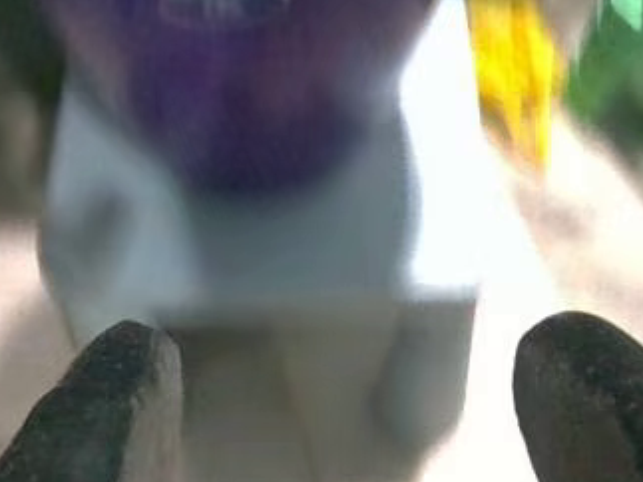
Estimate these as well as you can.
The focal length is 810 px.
Operator: If I'm looking through this camera, how far away is the yellow scrap at (514,50)?
[a] 0.865m
[b] 4.222m
[c] 2.489m
[d] 1.467m
Robot: [a]
Operator: Give an estimate of the distance between the spot at (588,357) and the yellow scrap at (514,50).
[a] 1.374m
[b] 2.279m
[c] 3.780m
[d] 0.829m
Robot: [d]
Operator: From the camera's point of view, is the spot at (588,357) or the spot at (436,403) farther away?
[a] the spot at (588,357)
[b] the spot at (436,403)
Robot: [b]
Operator: How far is the spot at (184,295) from the spot at (436,403)?
[a] 0.252m
[b] 0.028m
[c] 0.059m
[d] 0.122m
Robot: [a]
